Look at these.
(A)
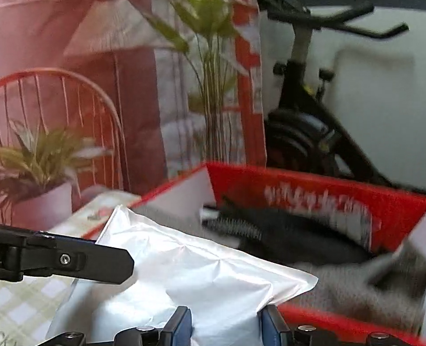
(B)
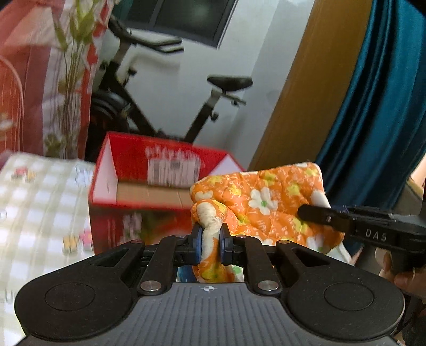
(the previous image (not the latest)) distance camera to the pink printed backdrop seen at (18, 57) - 534 millimetres
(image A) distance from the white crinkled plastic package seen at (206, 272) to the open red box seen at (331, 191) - 273 millimetres
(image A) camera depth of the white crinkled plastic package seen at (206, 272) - 147 millimetres
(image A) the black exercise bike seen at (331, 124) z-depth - 1041 millimetres
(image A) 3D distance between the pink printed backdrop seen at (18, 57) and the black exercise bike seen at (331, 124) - 905 millimetres
